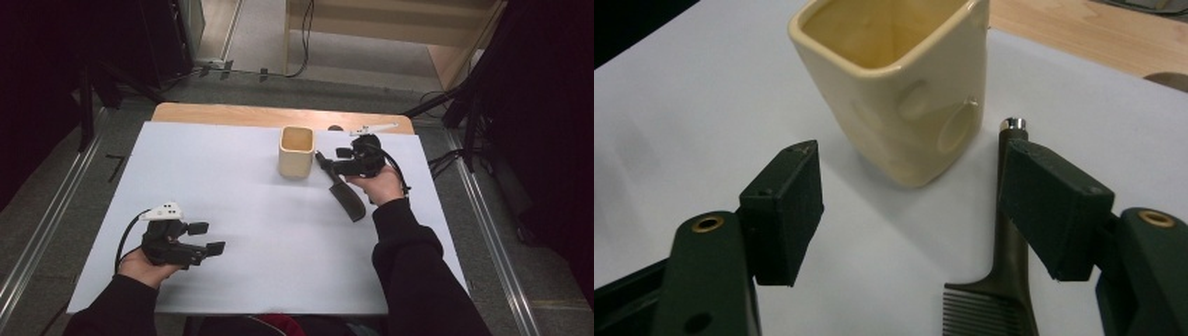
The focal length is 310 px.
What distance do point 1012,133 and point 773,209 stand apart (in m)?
0.172

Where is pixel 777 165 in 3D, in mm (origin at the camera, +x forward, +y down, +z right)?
(88, -1, -33)

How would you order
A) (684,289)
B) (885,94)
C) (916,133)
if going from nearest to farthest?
(684,289)
(885,94)
(916,133)

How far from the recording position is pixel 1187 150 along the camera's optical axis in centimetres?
19.2

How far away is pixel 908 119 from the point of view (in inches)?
5.95

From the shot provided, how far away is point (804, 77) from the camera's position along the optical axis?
12.11 inches

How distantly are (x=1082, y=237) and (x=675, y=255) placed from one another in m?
0.092

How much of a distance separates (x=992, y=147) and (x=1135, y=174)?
0.088 m

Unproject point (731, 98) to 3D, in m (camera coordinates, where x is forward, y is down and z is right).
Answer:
(0.316, -0.072, -0.165)

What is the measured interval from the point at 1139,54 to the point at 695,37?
0.497 metres

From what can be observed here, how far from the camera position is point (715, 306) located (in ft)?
0.166

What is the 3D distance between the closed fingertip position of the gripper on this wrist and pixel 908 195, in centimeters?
10.5

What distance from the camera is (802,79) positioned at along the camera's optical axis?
30.8cm

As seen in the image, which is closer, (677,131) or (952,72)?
(952,72)

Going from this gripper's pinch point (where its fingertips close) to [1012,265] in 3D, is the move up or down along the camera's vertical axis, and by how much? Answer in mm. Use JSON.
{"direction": "down", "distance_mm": 47}

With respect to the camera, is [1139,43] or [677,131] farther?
[677,131]

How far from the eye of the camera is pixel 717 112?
0.308 m

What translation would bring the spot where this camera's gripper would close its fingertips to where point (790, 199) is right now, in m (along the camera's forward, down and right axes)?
(-0.034, 0.002, -0.034)

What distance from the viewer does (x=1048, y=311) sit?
6.42 inches

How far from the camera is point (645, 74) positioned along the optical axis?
37.4 centimetres

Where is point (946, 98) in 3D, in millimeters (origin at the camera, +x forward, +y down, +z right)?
(159, -36, 29)

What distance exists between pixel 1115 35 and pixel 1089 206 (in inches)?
11.46

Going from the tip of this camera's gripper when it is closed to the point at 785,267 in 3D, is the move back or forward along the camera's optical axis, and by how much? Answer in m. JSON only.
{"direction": "back", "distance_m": 0.036}

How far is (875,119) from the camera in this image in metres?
0.150

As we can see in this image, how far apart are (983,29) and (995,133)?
0.095 metres

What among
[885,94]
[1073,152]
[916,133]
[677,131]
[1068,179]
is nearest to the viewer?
[1068,179]

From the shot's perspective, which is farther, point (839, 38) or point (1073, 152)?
point (1073, 152)
